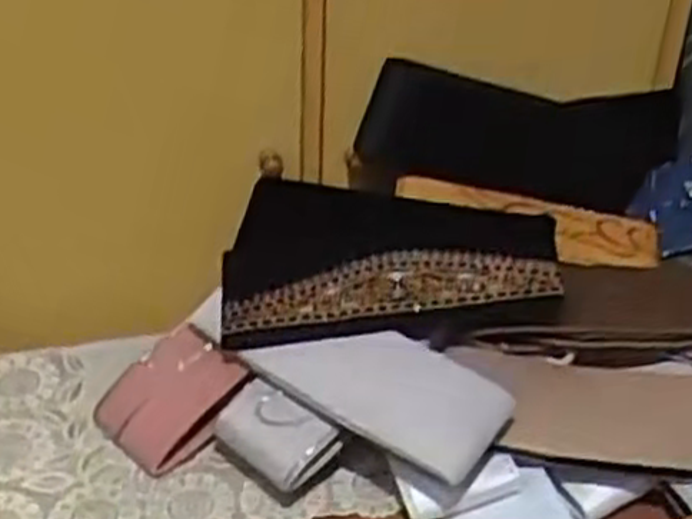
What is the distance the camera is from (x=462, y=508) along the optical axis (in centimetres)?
87.4

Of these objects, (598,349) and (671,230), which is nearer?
(598,349)

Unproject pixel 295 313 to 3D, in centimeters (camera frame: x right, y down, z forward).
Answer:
(-4.3, 4.6, 92.0)

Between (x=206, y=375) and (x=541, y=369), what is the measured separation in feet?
0.959

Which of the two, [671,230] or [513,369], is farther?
[671,230]

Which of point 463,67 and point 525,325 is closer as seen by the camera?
point 525,325

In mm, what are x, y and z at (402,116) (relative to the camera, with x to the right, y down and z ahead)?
(58, -146, 1106)

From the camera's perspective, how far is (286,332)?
920 millimetres

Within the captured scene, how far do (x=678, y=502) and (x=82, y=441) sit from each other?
51.3cm

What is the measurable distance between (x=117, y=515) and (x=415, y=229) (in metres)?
0.346

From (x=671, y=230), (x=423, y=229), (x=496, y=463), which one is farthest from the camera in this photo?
(x=671, y=230)

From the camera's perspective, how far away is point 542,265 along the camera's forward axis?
939 mm

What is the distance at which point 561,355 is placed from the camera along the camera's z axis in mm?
944

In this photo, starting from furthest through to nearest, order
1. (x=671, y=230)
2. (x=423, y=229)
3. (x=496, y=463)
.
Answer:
(x=671, y=230) → (x=423, y=229) → (x=496, y=463)

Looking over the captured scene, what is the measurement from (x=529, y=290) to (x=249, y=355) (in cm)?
24.5

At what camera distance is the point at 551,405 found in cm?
88.6

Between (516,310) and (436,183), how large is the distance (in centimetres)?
16.6

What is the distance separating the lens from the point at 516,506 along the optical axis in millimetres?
887

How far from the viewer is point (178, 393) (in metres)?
0.963

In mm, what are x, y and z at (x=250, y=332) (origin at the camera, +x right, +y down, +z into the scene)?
(-80, 62, 922)

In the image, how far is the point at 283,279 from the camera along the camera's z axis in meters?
0.947

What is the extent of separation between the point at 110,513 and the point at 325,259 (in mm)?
277

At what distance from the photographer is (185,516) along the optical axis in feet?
2.892
